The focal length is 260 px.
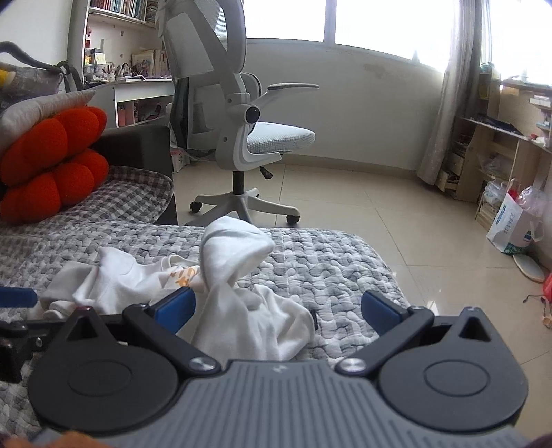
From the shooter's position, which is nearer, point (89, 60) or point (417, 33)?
point (89, 60)

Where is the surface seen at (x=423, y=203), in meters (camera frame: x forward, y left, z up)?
(1.673, -1.081, 0.181)

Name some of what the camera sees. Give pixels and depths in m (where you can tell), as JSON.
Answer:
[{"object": "curtain", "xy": [448, 103], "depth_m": 1.597}, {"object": "desk", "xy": [137, 90], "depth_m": 1.130}, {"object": "orange cushion", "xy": [48, 161]}, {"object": "grey knitted blanket", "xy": [328, 261], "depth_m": 0.364}, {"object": "tiled floor", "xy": [379, 206], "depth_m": 1.573}, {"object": "wooden shelf", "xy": [500, 137]}]

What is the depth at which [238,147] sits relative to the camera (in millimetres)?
756

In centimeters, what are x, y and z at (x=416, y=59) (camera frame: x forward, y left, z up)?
(166.2, -124.3, 151.1)

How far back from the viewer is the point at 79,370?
0.140ft

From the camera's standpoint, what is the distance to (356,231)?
128.3cm

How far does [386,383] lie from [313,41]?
232.3 cm

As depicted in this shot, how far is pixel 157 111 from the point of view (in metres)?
1.748

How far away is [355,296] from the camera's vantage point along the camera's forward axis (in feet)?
1.000

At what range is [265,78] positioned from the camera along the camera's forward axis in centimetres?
190.2

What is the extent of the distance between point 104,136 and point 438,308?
131.9 cm

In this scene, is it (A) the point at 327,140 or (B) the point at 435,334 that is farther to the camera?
(A) the point at 327,140

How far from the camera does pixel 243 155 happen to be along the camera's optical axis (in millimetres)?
786

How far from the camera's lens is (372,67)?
5.773 feet

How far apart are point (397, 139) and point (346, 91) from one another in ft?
2.058

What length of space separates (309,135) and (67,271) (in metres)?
0.976
